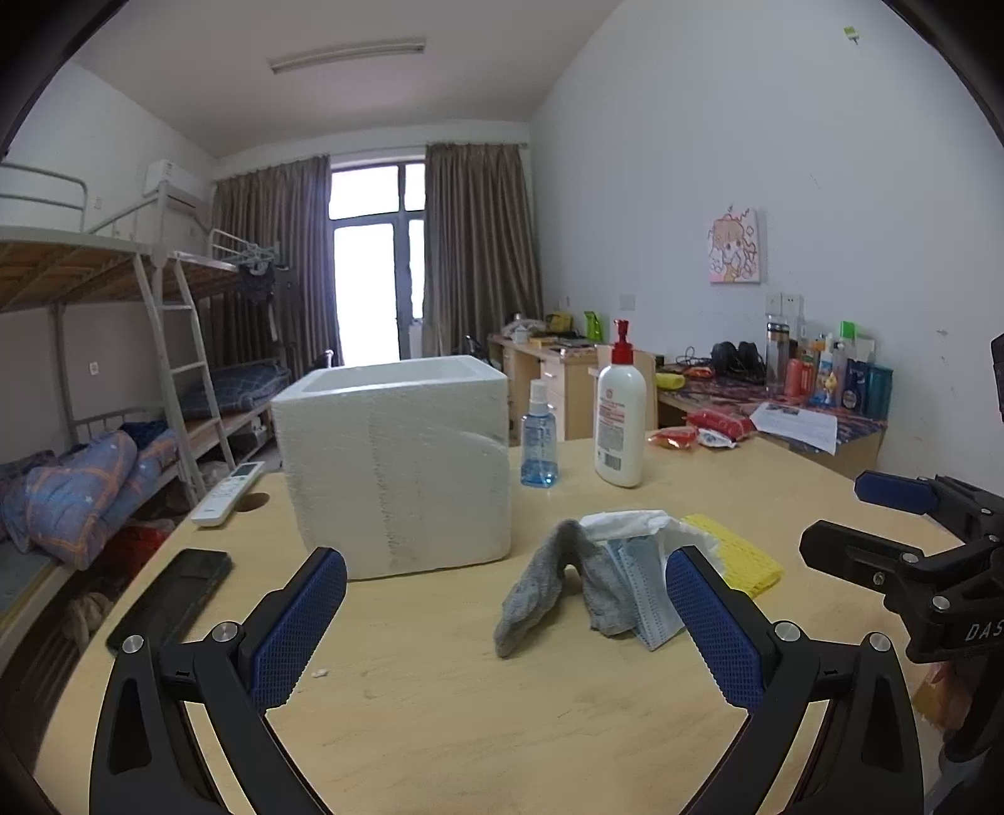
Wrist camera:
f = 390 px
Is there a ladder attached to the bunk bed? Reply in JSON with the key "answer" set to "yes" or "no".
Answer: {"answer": "yes"}
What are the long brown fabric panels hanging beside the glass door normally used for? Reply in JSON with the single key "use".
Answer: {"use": "blocking light and giving privacy"}
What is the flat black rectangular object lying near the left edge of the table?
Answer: a smartphone
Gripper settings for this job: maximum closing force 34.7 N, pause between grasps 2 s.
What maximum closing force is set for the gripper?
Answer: The maximum closing force is set to 34.7 N.
Tell me the distance between the camera and the white foam box located at (x=396, y=457). A rough figure will do. Write numbers in words.
Answer: Twenty-seven centimetres.
